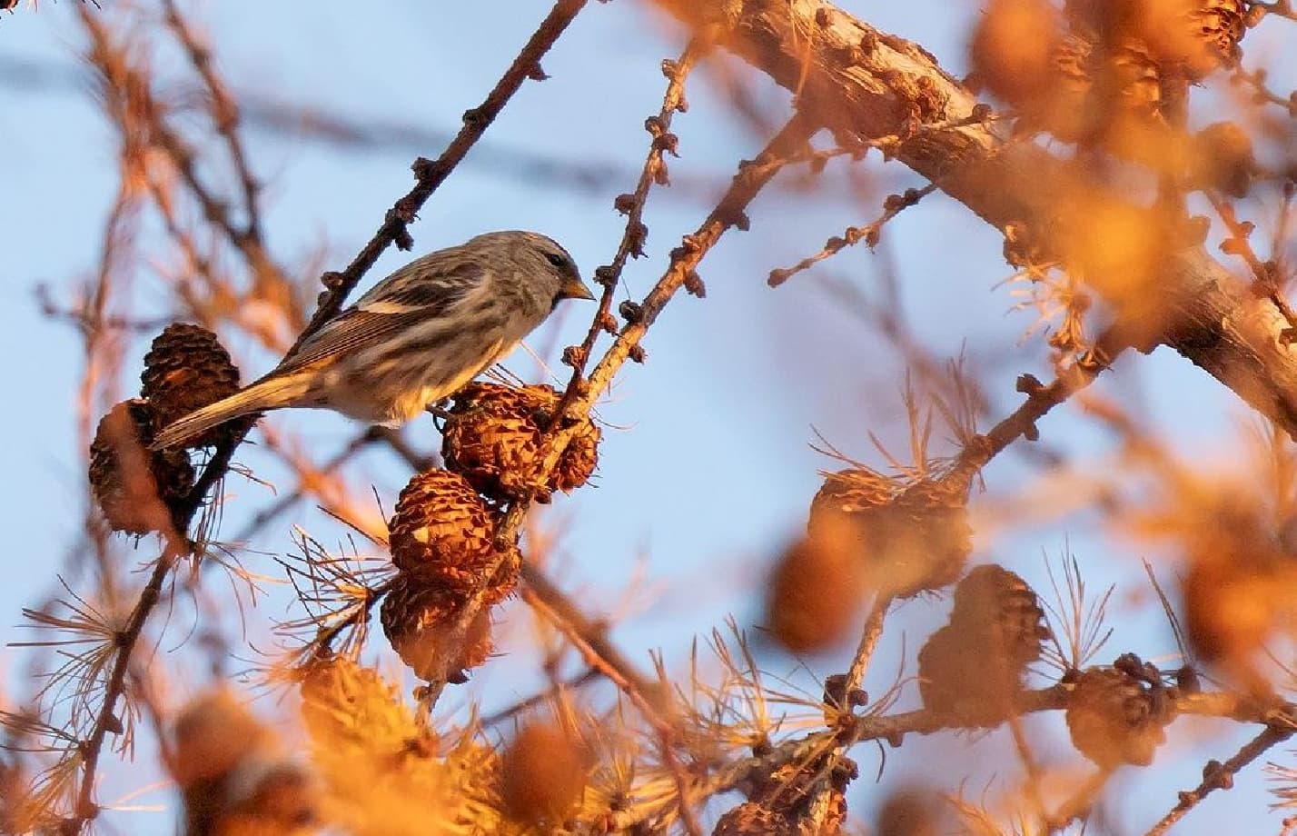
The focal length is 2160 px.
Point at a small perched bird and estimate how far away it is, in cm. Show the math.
Position in the image: (411, 336)
Edges: (151, 445), (571, 258)
Apparent span = √((571 − 151)² + (445 − 258)²) = 460 px
Real span ≈ 11.8 cm
Distance from the camera = focal length × real span / apparent span = 2160 × 11.8 / 460 = 55.4 cm
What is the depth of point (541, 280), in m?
0.586
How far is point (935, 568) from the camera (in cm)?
30.7
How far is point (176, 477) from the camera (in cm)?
36.0
